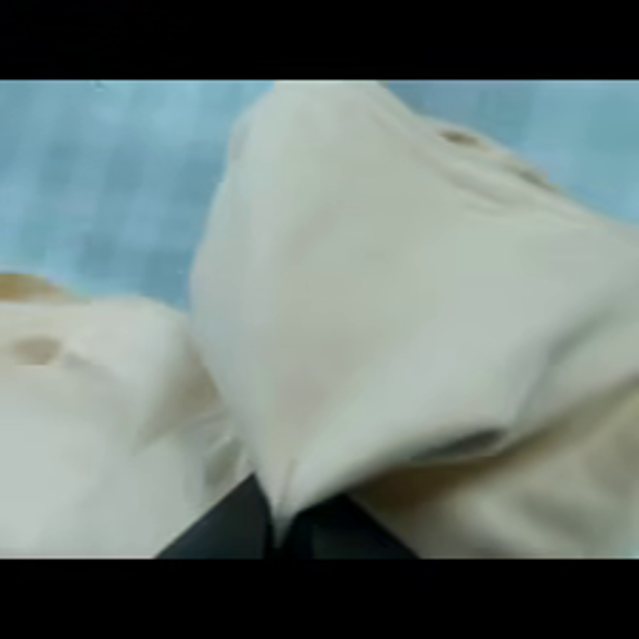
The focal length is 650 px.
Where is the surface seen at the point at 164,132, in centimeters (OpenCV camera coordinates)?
(-10.2, -20.0, 58.8)

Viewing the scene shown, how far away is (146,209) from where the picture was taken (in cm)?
58.0

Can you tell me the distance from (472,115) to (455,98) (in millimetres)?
20

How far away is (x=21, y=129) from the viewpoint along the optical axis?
0.65 metres

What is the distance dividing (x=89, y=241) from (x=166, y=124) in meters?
0.13

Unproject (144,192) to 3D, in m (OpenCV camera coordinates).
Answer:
(-0.119, -0.145, 0.584)

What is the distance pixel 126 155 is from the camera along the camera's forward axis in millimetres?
597

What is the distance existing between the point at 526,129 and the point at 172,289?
30.1 centimetres

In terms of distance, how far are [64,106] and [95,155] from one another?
71 millimetres

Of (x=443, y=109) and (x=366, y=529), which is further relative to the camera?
(x=443, y=109)

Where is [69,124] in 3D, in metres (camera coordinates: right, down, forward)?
(-0.199, -0.222, 0.628)

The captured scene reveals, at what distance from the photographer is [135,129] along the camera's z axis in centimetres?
60.0

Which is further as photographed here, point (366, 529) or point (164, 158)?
point (164, 158)

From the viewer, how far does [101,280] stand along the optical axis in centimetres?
58.8

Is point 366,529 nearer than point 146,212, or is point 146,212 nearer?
point 366,529

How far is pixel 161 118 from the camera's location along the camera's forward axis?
23.26 inches

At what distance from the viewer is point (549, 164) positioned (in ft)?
1.53

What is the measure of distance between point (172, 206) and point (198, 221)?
3.1 cm

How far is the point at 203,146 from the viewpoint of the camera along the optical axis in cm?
57.0

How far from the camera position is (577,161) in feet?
1.51

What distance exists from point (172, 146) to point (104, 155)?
7.2cm
